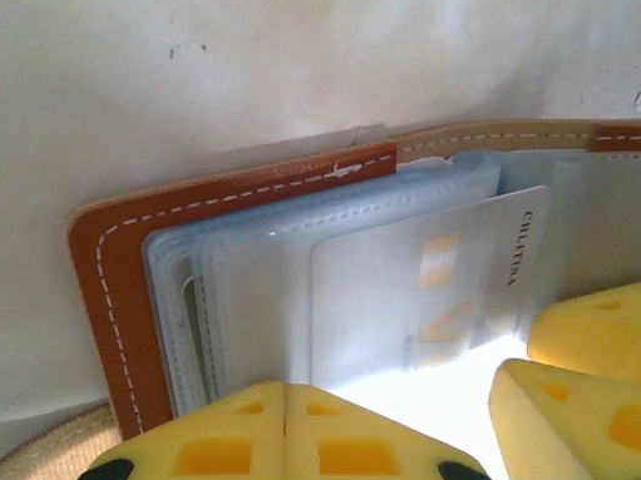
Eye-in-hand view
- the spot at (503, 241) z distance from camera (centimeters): 10
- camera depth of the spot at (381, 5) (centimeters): 8
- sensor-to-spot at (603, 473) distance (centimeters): 7
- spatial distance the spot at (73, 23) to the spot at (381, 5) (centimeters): 5
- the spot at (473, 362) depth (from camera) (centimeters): 12
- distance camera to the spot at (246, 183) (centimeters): 8
